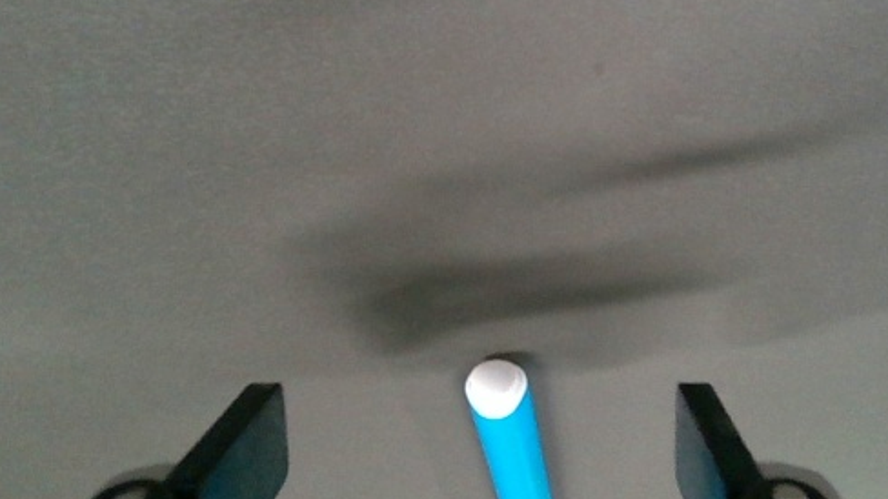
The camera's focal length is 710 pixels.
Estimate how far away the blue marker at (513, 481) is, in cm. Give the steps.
Real size ≈ 1.3 cm
Edges: (496, 486), (546, 473)
Apparent size = √((546 − 496)² + (486 − 473)²) = 52 px
Depth = focal length × real size / apparent size = 710 × 1.3 / 52 = 17.8 cm
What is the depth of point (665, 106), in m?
0.13
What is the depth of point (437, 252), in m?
0.15
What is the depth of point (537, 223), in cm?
14.8
